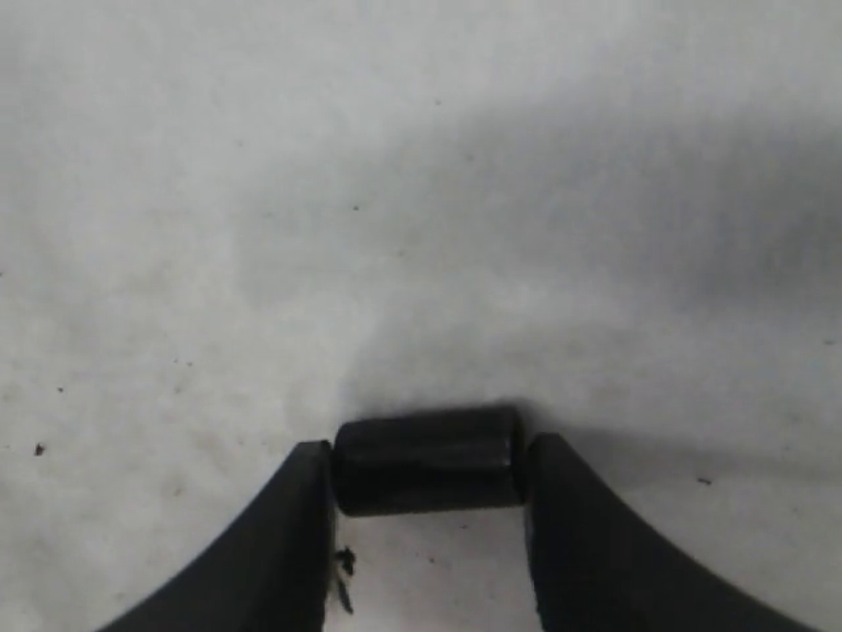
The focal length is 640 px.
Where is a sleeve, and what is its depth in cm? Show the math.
Position in the image: (428, 468)
Edge pixels: (424, 413), (431, 511)
Size in the image = √((431 - 424)² + (511 - 413)²) = 98 px
Actual size ≈ 1.7 cm
Distance from the camera = focal length · actual size / size in the image = 640 · 1.7 / 98 = 11.1 cm
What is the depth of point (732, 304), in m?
0.108
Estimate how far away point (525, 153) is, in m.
0.106
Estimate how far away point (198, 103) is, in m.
0.112
